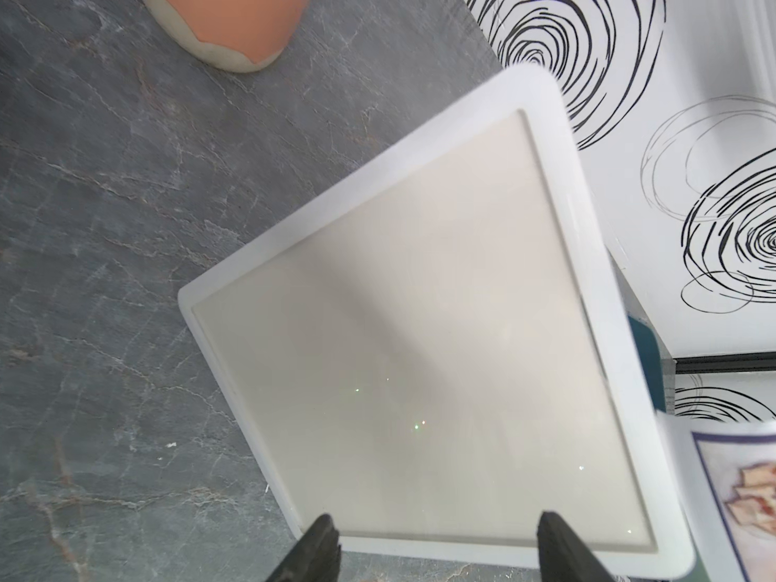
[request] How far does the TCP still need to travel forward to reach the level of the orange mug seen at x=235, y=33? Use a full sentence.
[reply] The forward distance from the fingertips along the gripper's pointing direction to the orange mug seen at x=235, y=33 is 19.4 cm.
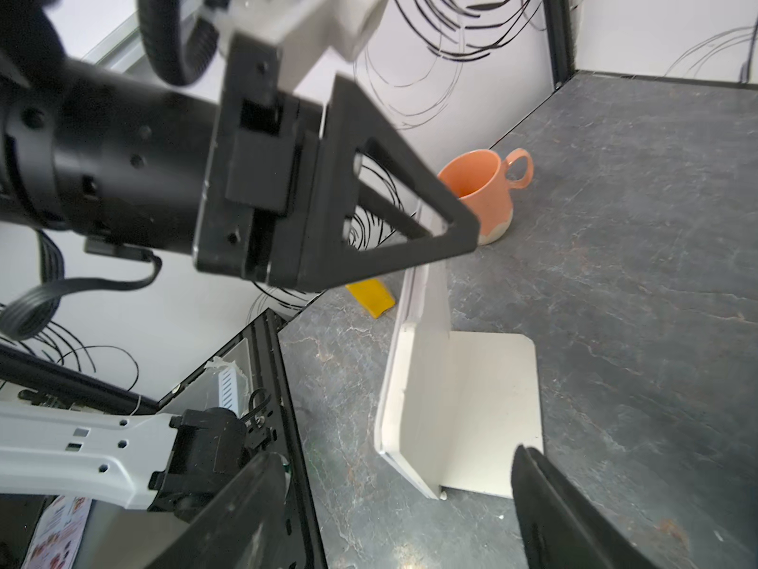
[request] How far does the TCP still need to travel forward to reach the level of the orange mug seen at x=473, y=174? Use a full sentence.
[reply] The forward distance from the fingertips along the gripper's pointing direction to the orange mug seen at x=473, y=174 is 40.4 cm.
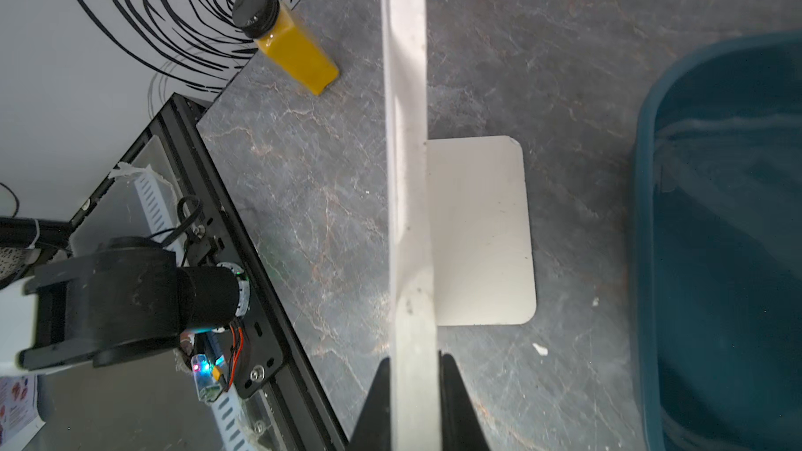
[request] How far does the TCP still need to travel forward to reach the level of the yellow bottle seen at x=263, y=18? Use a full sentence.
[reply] The forward distance from the fingertips along the gripper's pointing direction to the yellow bottle seen at x=263, y=18 is 23.7 cm.
